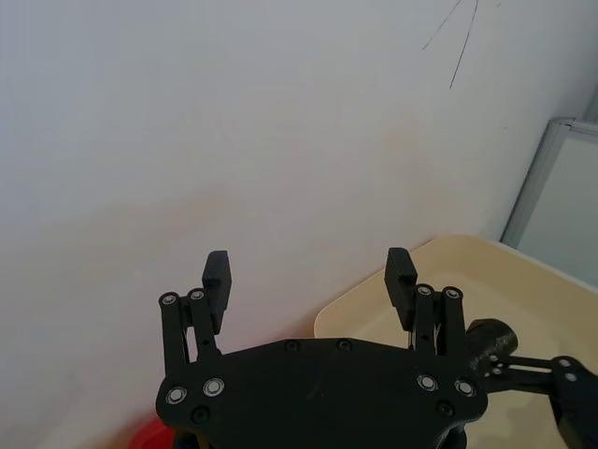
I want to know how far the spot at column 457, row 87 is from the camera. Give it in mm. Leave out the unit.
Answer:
429
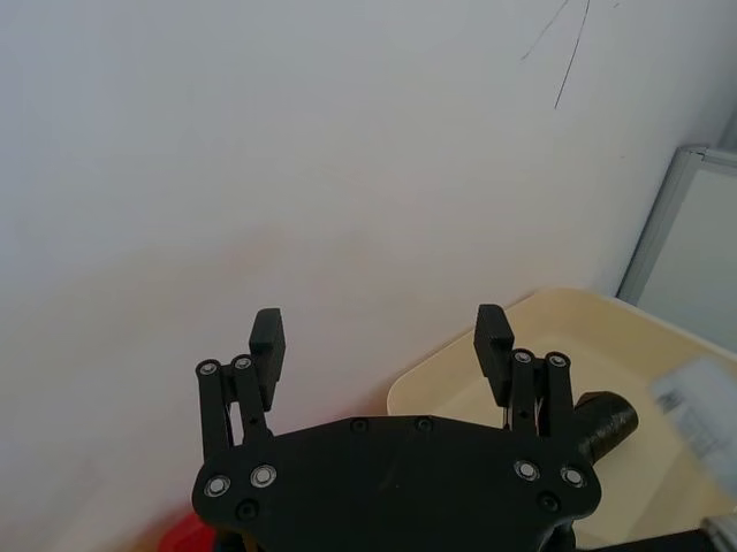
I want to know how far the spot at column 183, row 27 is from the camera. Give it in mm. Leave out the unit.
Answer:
193
